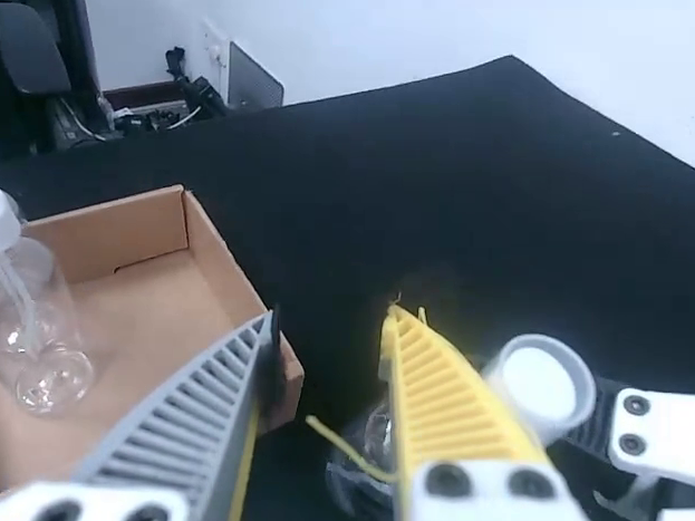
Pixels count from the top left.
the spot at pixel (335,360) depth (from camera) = 32 cm
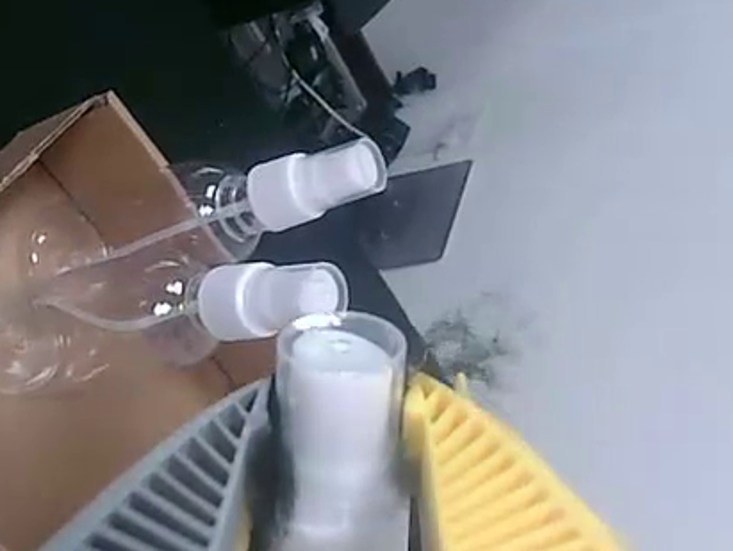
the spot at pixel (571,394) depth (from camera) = 96 cm
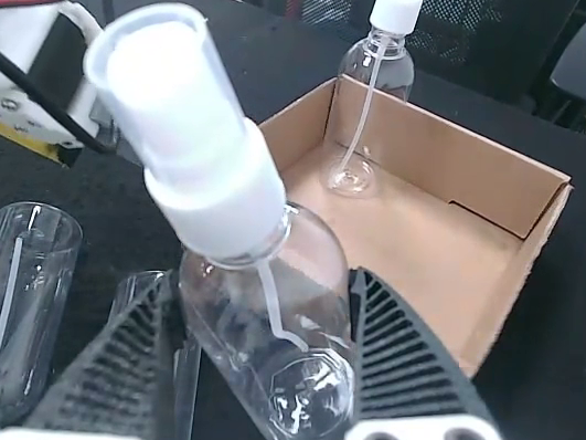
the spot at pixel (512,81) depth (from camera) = 58 cm
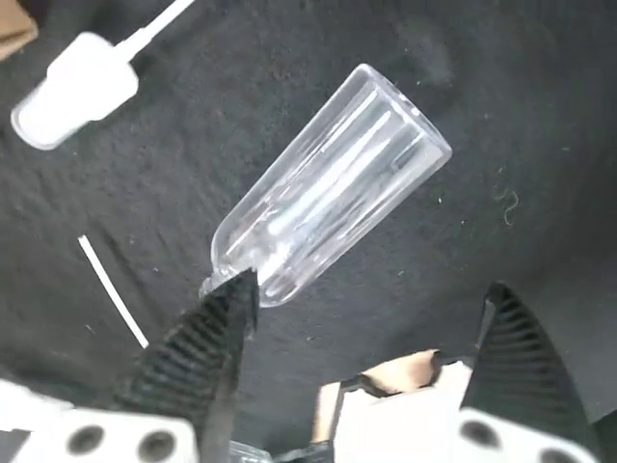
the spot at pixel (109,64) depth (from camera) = 14 cm
